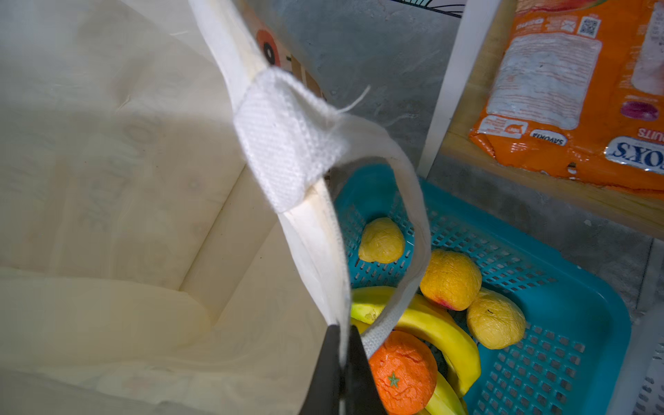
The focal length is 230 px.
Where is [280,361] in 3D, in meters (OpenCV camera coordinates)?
(-0.049, 0.120, 0.189)

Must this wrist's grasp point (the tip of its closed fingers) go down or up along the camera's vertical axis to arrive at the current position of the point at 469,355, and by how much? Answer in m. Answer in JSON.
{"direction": "down", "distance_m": 0.094}

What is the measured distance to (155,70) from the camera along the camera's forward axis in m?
0.221

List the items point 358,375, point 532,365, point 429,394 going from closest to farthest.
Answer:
point 358,375 → point 429,394 → point 532,365

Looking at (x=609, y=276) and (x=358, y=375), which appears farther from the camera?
(x=609, y=276)

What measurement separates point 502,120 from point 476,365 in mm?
222

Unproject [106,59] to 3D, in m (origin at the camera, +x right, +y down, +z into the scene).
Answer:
(-0.195, -0.113, 0.194)

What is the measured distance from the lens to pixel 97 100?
214mm

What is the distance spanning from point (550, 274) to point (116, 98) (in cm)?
44.1

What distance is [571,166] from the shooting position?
161mm

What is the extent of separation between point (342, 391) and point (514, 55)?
228mm

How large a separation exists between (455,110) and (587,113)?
0.307 feet

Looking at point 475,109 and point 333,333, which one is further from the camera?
point 475,109

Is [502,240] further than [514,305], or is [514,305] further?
[514,305]

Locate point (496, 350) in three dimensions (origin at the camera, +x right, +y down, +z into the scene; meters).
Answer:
(0.180, 0.159, 0.270)

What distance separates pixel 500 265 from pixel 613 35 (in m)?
0.192

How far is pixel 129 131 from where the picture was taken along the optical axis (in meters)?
0.260

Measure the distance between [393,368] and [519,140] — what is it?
20.3 centimetres

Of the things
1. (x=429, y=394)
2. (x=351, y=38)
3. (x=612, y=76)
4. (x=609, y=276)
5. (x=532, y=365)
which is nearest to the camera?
(x=612, y=76)

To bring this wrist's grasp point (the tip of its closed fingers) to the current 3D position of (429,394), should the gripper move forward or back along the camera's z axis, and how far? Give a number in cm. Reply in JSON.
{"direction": "forward", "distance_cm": 10.9}

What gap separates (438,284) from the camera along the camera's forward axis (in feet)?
0.841

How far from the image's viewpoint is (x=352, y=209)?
26.5cm

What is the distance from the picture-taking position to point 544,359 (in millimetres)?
223

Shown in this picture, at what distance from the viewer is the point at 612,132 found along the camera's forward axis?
0.150m

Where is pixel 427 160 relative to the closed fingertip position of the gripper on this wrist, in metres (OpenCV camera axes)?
(0.079, -0.087, 0.118)

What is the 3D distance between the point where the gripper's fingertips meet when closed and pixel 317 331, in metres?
0.118

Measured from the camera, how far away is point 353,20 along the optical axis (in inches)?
17.55
